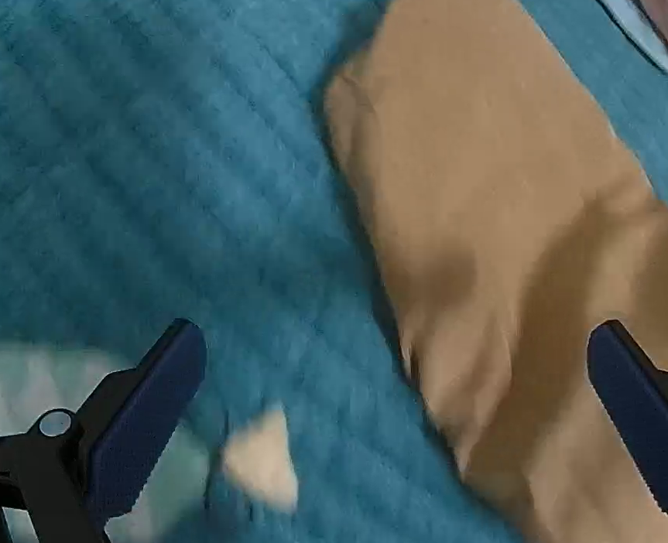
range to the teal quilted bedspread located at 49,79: 10 cm
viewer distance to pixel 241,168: 11 cm
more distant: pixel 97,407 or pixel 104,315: pixel 104,315
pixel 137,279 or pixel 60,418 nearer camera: pixel 60,418
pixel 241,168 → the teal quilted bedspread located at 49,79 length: 6 cm
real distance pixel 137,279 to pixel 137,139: 3 cm
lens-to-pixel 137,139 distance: 11 cm
